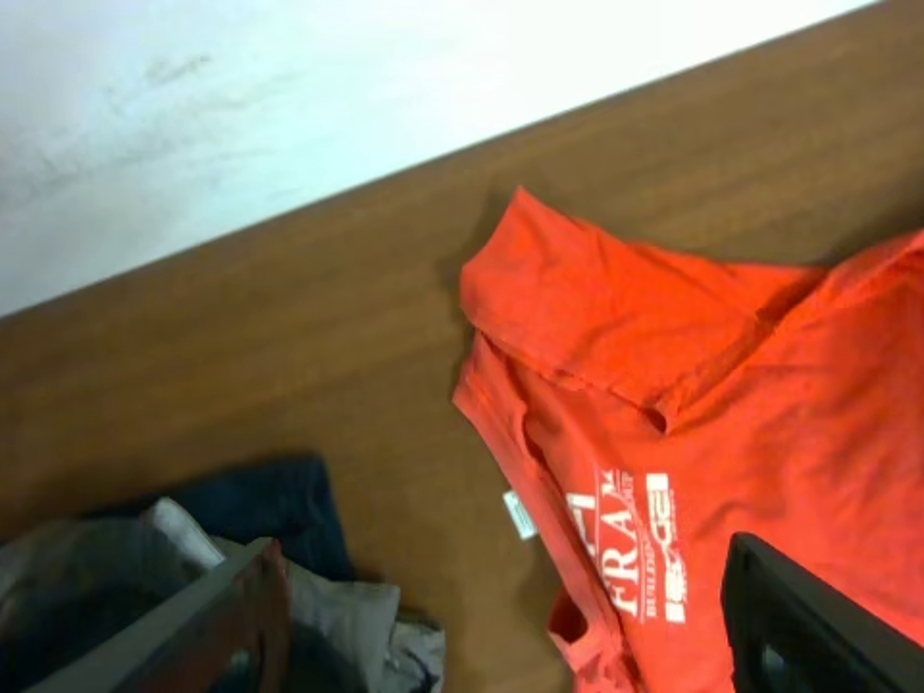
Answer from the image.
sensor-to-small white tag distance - 43.7 cm
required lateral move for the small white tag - right
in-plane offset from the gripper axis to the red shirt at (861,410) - right: 24.3 cm / down: 15.7 cm
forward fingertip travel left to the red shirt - 29.8 cm
